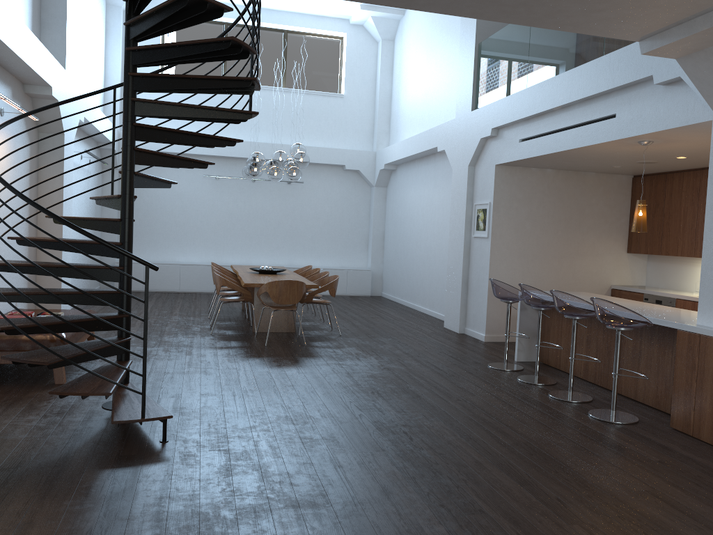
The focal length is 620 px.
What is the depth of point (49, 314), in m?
6.37
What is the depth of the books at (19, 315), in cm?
634.2
